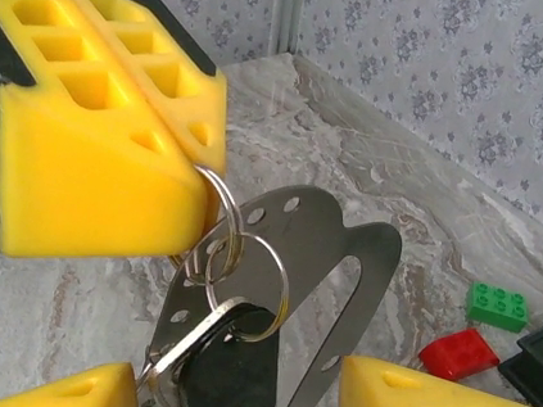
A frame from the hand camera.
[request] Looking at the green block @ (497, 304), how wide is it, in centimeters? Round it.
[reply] About 4cm
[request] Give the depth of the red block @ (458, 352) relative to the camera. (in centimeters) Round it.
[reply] About 42cm
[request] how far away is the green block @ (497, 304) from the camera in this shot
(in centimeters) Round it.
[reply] About 46cm
